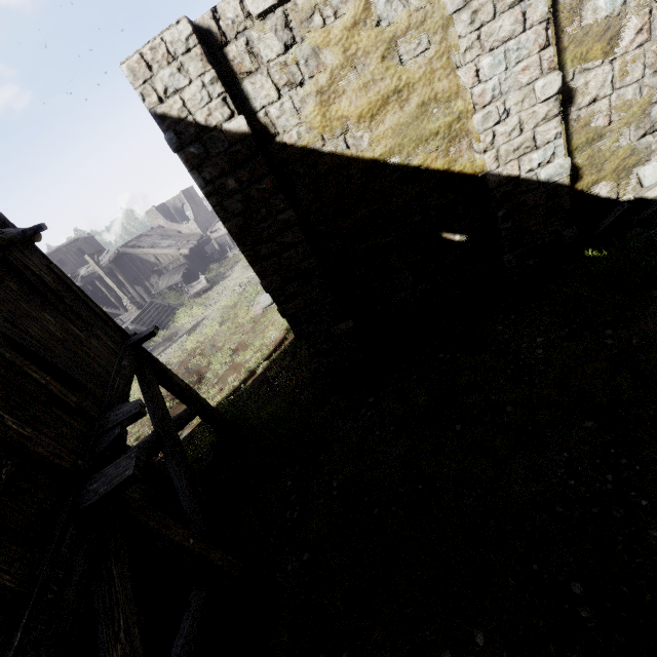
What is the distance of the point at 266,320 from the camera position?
15852 millimetres

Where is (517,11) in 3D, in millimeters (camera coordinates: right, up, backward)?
(2714, 4538, -4707)

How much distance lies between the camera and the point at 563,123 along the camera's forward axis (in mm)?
5445

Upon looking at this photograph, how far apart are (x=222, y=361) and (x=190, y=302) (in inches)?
443

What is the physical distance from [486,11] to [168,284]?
96.9ft

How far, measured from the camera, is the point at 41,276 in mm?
5707

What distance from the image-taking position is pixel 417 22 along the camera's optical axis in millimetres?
4961

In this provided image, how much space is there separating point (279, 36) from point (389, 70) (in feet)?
5.85

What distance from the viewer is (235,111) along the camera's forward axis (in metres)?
5.35

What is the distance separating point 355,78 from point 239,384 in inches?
400

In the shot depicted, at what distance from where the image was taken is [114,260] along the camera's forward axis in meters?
31.2

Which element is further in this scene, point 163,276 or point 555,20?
point 163,276

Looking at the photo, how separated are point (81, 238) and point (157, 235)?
11983mm

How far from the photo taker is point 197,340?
57.8 ft

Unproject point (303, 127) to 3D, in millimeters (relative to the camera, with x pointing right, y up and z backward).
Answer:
(-437, 3487, -5707)

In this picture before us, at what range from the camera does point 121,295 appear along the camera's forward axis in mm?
23516

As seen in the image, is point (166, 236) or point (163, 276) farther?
point (166, 236)

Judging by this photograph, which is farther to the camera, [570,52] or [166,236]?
[166,236]

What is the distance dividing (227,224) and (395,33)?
13.4 feet

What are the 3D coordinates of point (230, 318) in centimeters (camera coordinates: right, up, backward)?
(-545, 54, -1827)

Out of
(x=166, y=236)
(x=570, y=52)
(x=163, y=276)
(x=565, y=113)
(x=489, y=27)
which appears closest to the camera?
(x=489, y=27)

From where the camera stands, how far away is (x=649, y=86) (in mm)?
5477

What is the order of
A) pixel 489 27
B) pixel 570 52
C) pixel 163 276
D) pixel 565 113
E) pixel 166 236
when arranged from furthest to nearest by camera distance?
pixel 166 236
pixel 163 276
pixel 565 113
pixel 570 52
pixel 489 27
